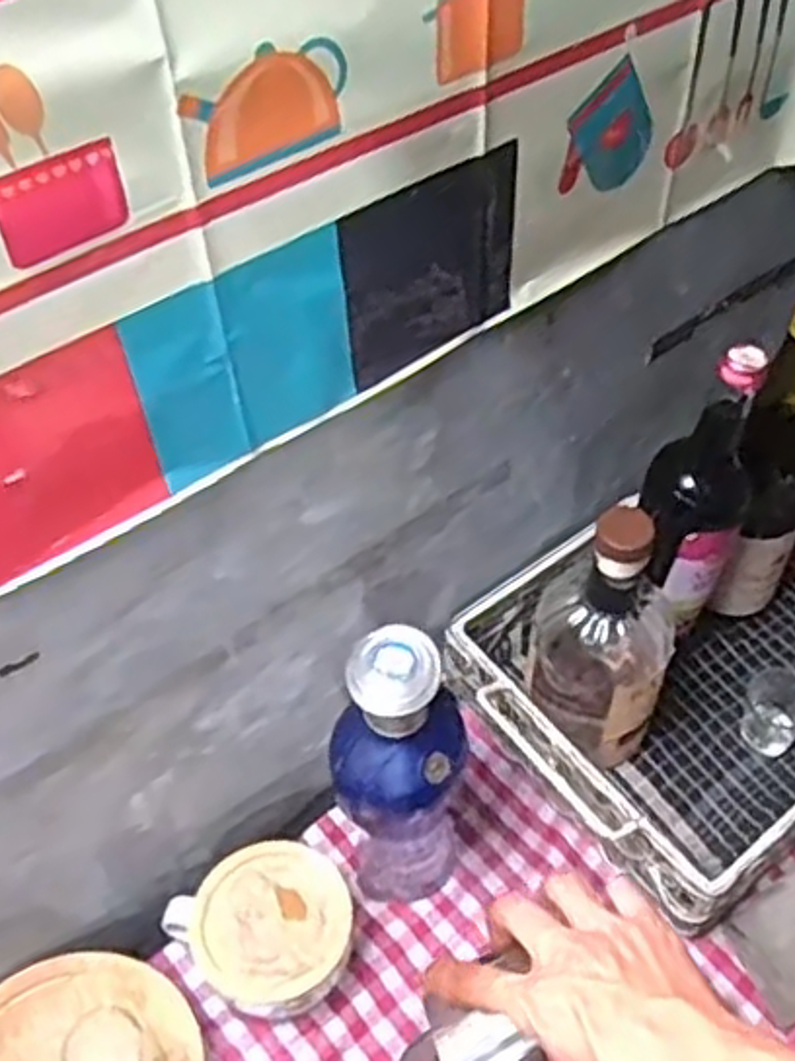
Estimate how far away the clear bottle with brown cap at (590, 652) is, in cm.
72.3
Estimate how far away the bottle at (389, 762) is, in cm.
67.4
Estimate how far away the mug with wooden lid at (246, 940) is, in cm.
70.2
